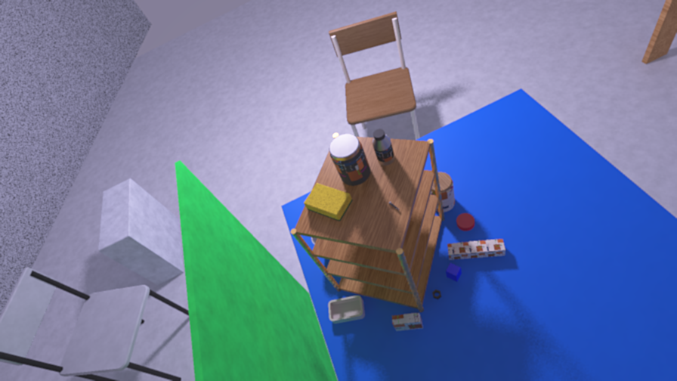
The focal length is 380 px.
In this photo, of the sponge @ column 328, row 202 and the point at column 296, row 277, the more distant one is the point at column 296, row 277.
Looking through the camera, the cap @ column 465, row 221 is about 1.33 m away.
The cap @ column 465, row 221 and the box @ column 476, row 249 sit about 0.12 m from each other.
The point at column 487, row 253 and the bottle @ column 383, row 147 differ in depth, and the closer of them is the bottle @ column 383, row 147.
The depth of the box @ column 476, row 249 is 1.25 m.
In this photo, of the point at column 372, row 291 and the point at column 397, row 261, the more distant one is the point at column 372, row 291.
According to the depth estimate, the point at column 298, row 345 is 1.62 m from the camera.
